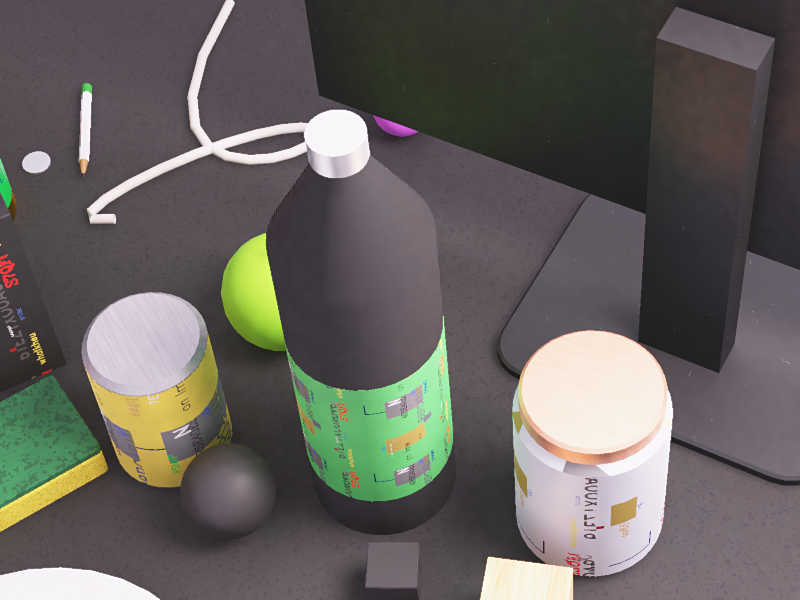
Quick check: how far is the cube at pixel x=393, y=571 from the pencil at pixel x=85, y=127? Report lengths in m. Answer in a sentence.
It comes to 0.440 m.
Compare the depth of the coin at pixel x=36, y=162 and the cube at pixel x=393, y=571. Which is farther? Answer in a sentence.
It's the coin.
Determine whether the can at pixel x=156, y=385 is positioned at a distance of less than 0.7 m from the camera. (Y/N)
N
How far off is the pencil at pixel x=85, y=127 from whoever took this picture? Report lengths in m. Tell me briefly.
Looks like 1.306 m.
Less than 0.41 m between the lens and the spot at x=605, y=75? (Y/N)
N
What's the camera's distance to the spot at x=539, y=327? Report lengths in m. Tell me briefly.
1.169 m.
Give me the depth of the spot at x=195, y=9. Report lengths in m. Tell me briefly.
1.381 m or so.
Can you see whether the spot at x=325, y=208 or the spot at x=227, y=157 is farther from the camera? Answer in a sentence.
The spot at x=227, y=157 is further away.
